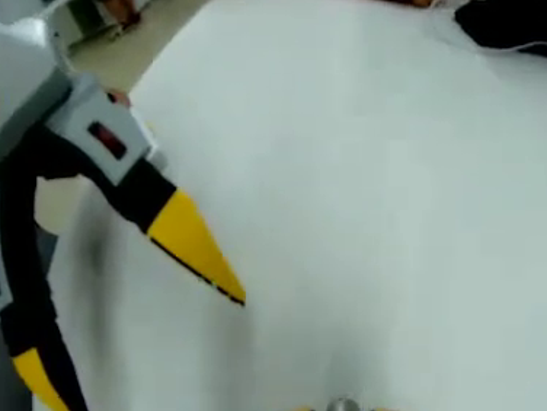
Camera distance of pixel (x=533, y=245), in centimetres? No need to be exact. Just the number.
14
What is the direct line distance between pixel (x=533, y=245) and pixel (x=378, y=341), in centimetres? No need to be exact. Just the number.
12
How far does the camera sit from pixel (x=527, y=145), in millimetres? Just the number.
182
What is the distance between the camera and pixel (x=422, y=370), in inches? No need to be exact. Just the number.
5
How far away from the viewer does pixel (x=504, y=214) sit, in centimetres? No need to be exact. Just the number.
16
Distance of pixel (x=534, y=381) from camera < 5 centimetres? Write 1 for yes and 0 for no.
0
